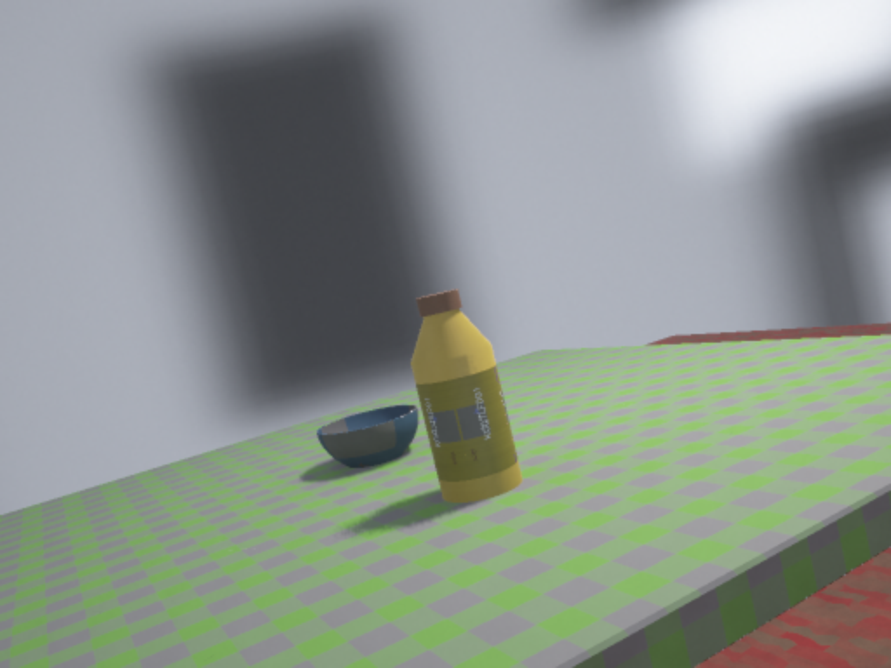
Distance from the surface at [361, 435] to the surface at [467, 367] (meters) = 0.20 meters
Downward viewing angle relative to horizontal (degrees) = 4 degrees
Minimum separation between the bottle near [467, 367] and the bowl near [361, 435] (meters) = 0.12 meters
